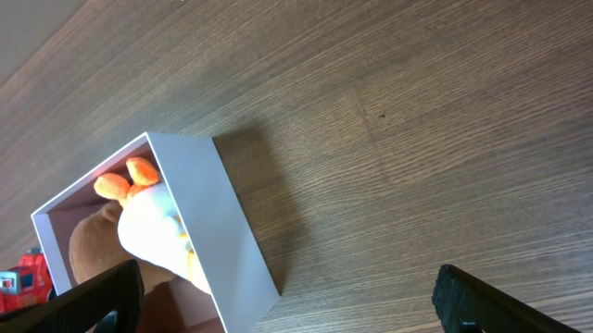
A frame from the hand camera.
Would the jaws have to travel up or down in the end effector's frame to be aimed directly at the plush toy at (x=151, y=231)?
down
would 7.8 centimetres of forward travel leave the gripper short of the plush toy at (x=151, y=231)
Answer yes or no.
yes
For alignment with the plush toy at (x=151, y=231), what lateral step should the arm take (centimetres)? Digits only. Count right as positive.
-13.6
